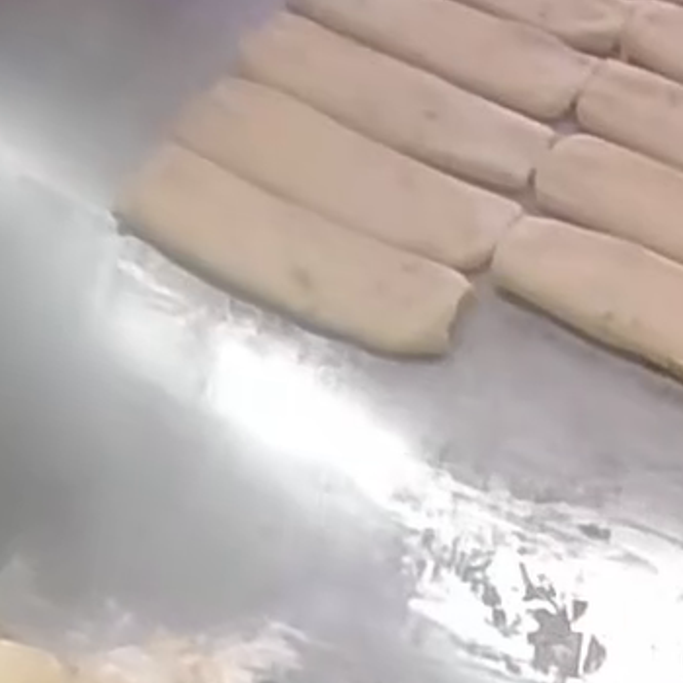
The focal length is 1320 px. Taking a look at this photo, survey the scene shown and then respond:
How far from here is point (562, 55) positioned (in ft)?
2.352

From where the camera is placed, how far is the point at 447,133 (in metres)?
0.695

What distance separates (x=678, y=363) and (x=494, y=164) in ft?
0.494

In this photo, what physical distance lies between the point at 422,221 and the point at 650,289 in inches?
4.84

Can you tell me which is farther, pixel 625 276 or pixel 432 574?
pixel 625 276

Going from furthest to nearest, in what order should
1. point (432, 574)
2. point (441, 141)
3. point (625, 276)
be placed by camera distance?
point (441, 141) > point (625, 276) > point (432, 574)

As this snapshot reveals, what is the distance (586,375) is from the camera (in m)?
0.613

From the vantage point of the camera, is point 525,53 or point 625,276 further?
point 525,53

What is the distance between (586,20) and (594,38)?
0.015 m

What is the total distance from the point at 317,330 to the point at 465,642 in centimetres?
17.5

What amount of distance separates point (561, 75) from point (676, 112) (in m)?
0.068

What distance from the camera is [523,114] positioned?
70.3 centimetres

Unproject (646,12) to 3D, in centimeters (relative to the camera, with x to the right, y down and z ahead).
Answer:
(17.2, -18.5, 72.0)

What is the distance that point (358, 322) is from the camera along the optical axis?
645mm

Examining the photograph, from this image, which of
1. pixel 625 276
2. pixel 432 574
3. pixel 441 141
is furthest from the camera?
pixel 441 141

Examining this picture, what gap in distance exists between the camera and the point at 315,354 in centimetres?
64.7

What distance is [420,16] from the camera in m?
0.745

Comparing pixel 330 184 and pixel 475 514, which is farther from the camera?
pixel 330 184

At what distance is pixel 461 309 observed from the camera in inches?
25.12

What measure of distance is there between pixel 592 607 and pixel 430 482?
91 mm

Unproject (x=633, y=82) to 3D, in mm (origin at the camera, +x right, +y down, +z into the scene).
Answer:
(159, -141, 699)

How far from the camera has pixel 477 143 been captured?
69.0 centimetres

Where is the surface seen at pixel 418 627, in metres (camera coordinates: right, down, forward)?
(0.033, 0.119, 0.558)
